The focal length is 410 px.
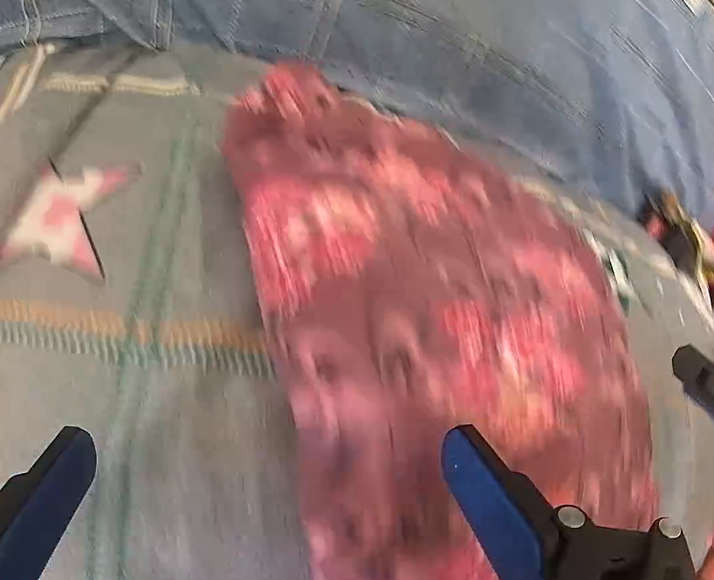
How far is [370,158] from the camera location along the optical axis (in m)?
0.19

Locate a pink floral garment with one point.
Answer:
[429, 354]

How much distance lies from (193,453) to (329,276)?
0.08 meters

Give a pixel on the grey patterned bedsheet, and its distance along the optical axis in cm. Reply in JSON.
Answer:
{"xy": [21, 407], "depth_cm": 10.6}

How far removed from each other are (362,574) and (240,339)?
0.10 meters

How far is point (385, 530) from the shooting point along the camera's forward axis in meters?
0.11

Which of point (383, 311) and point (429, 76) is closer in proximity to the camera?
point (383, 311)

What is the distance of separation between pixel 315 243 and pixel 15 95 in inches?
9.47

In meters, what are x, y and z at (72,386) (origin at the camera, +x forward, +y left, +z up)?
(0.118, 0.100, -0.034)

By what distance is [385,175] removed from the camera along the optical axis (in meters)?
0.19

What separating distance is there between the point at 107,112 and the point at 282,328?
0.19 m

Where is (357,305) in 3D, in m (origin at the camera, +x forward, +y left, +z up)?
(0.139, 0.000, -0.005)

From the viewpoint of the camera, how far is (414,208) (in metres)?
0.19

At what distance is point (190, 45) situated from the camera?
0.30 metres

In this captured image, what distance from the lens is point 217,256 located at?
17.2 cm

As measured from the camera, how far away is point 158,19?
278 mm

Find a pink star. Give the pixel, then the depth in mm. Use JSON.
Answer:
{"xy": [59, 220], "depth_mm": 149}

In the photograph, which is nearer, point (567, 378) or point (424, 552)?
point (424, 552)

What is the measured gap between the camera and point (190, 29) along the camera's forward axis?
291mm
